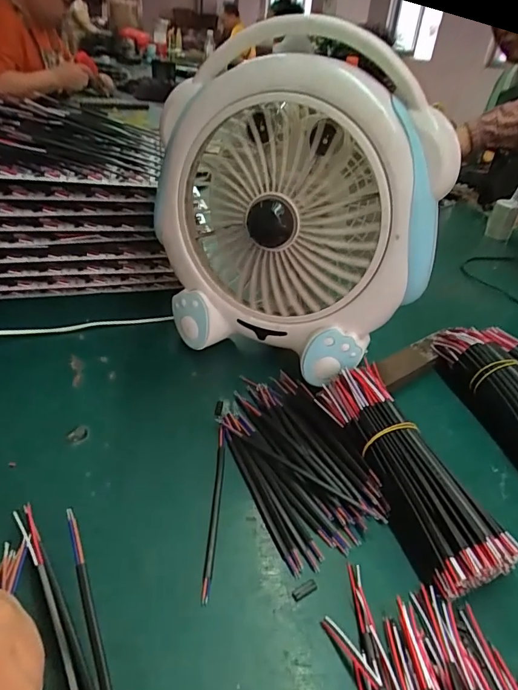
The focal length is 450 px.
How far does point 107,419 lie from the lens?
37.1 cm

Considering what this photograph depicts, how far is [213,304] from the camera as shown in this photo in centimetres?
44.0

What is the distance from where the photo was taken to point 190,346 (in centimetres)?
45.3

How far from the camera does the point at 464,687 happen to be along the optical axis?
22.6cm

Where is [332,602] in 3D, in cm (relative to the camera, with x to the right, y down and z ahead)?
(4.3, 15.2, 26.1)

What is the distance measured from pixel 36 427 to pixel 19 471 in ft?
0.128

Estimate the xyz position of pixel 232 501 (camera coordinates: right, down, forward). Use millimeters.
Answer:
(-19, 110, 313)

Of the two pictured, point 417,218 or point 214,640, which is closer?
point 214,640

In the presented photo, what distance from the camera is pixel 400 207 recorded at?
0.335 metres

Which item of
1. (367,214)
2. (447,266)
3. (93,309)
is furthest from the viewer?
(447,266)

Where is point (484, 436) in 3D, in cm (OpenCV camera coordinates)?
(19.9, 8.1, 39.1)

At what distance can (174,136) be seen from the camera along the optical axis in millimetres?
389

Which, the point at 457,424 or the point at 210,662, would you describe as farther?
the point at 457,424

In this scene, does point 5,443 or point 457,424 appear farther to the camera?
point 457,424

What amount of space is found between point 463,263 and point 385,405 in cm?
46.0

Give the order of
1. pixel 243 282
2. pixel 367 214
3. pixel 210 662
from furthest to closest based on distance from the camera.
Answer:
pixel 243 282, pixel 367 214, pixel 210 662

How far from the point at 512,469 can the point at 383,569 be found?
0.152 m

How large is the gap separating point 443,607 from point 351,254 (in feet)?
0.830

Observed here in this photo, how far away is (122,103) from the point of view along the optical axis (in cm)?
203.4

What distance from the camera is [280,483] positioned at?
326 millimetres

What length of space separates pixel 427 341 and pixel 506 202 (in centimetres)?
42.8

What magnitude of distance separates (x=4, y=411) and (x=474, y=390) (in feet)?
1.340

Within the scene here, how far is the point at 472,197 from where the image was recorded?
980 mm
